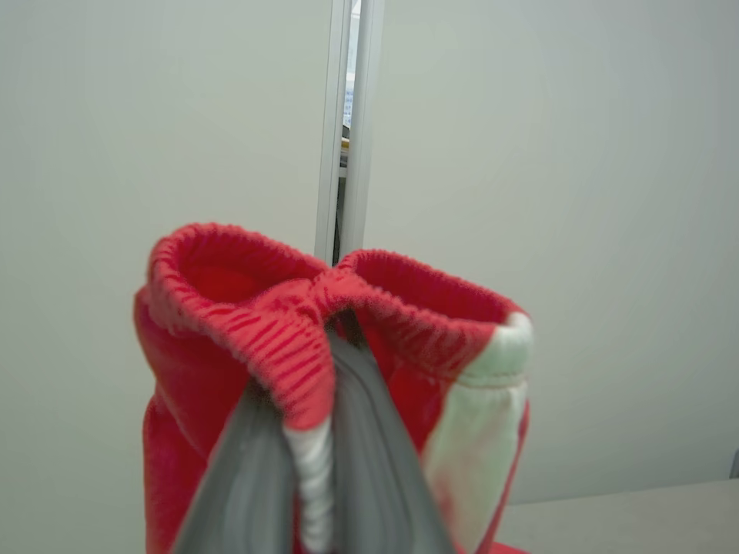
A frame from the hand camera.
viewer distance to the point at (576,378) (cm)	81.5
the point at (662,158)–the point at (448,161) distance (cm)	45.2
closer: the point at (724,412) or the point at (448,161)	point at (448,161)
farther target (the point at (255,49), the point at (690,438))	point at (690,438)
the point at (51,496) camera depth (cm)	52.1
